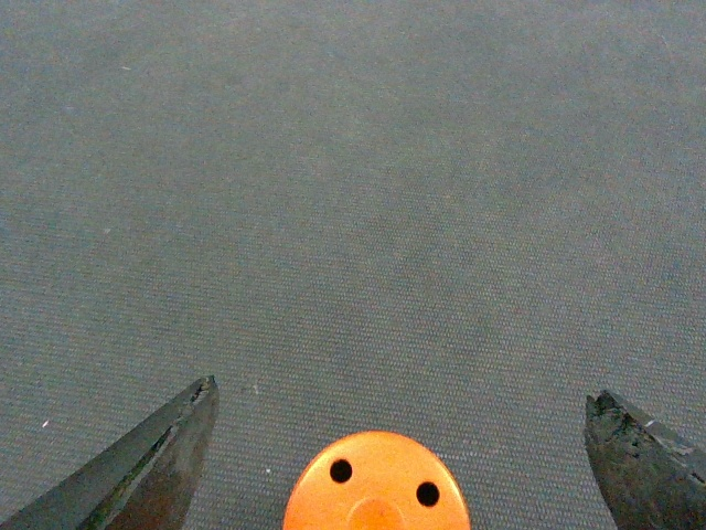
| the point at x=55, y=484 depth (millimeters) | 180 |
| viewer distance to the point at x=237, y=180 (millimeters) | 263 |
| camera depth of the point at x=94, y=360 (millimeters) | 207 |
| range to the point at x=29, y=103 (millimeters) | 308 |
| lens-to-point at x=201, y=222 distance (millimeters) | 247 |
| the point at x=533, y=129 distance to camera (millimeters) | 280 |
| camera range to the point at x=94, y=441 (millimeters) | 188 |
